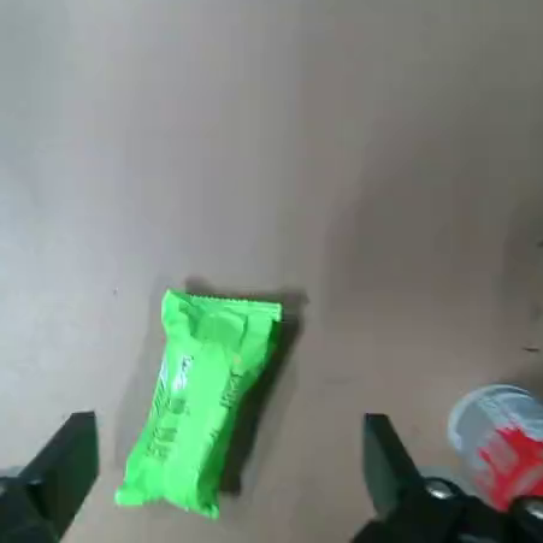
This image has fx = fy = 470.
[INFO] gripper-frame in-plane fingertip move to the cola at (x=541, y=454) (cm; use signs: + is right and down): 12.4, 3.1
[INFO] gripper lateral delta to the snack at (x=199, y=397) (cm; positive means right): -2.0
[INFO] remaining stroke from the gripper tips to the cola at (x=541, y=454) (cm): 3.2
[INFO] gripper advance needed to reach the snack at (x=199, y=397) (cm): 6.2
